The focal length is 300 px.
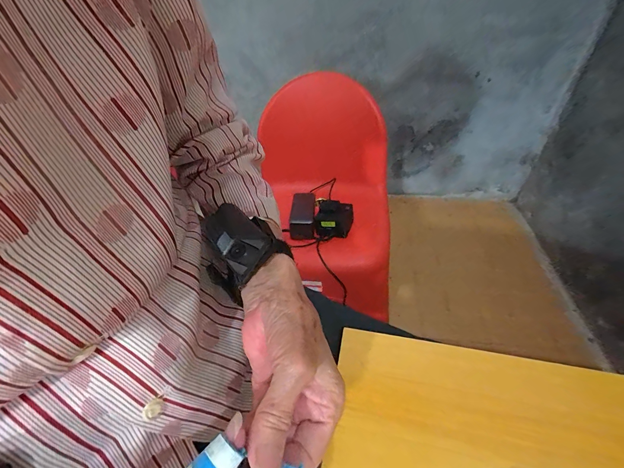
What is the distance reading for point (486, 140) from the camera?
3.368 ft

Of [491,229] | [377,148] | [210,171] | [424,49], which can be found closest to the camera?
[210,171]

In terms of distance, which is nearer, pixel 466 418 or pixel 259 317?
pixel 259 317

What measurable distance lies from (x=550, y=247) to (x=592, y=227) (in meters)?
0.18

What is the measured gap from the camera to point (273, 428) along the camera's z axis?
0.17 m

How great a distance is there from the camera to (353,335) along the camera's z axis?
0.975ft

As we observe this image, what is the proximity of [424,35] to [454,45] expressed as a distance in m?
0.10

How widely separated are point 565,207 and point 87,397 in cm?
117.7

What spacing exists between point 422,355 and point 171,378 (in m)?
0.21

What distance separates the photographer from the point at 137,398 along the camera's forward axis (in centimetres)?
19.1

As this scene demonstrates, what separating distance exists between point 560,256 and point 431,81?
2.224 ft

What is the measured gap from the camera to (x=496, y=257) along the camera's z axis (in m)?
0.96

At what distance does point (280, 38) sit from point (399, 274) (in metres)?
0.81

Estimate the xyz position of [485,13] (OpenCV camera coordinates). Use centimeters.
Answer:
(44.4, -56.3, 76.0)

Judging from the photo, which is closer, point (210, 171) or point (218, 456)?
point (218, 456)

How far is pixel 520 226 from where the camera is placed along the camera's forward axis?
1078 mm

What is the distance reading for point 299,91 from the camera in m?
0.77

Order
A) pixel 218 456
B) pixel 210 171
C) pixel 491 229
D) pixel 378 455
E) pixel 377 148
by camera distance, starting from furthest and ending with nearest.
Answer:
1. pixel 491 229
2. pixel 377 148
3. pixel 210 171
4. pixel 378 455
5. pixel 218 456

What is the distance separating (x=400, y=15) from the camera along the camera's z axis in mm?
889

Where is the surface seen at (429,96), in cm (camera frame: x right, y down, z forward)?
(38.1, -44.5, 96.6)

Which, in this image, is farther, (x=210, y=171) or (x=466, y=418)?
(x=210, y=171)

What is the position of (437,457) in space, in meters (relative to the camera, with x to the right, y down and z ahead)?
(0.095, 0.168, 0.224)

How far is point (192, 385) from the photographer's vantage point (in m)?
0.22
